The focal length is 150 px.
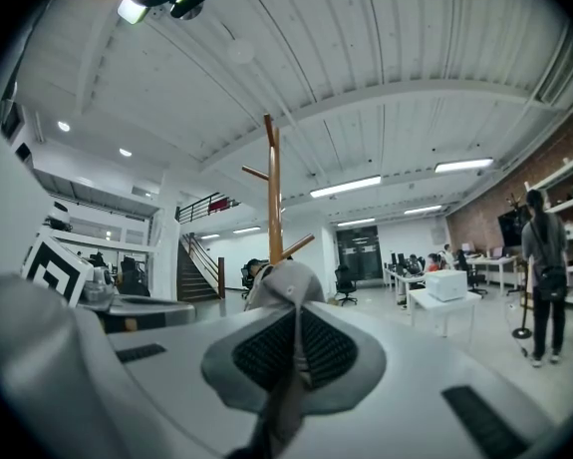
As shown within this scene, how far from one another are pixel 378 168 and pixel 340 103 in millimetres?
1660

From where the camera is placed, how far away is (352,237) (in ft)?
16.11

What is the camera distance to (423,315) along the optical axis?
1889mm

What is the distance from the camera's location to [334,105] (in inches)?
45.28

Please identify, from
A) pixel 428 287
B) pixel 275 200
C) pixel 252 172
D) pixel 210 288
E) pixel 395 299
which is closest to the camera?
pixel 275 200

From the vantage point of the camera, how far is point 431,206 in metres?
3.26

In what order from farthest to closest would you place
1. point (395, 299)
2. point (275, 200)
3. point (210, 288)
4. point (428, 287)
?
point (210, 288)
point (395, 299)
point (428, 287)
point (275, 200)

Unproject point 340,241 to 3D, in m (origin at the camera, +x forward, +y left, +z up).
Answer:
(5.063, -1.885, -0.447)

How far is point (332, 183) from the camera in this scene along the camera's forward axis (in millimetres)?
2874

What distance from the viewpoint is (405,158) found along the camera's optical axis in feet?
6.43

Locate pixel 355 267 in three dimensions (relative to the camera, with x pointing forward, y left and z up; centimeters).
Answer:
(473.9, -232.7, -132.8)

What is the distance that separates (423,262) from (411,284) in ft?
3.95

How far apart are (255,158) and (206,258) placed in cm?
421.0

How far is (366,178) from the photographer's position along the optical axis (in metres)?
2.01

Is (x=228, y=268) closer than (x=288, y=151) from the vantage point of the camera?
No

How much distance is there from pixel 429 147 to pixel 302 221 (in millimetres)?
3551

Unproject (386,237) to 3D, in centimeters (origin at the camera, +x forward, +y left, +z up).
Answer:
(437.8, -329.8, -29.9)

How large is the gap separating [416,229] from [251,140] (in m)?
5.31

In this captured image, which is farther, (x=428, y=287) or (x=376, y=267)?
(x=376, y=267)

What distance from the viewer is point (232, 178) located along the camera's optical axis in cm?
267.4

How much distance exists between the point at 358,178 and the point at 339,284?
9.791 feet

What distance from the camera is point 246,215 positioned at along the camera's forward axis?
4.12 metres

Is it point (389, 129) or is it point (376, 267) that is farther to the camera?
point (376, 267)
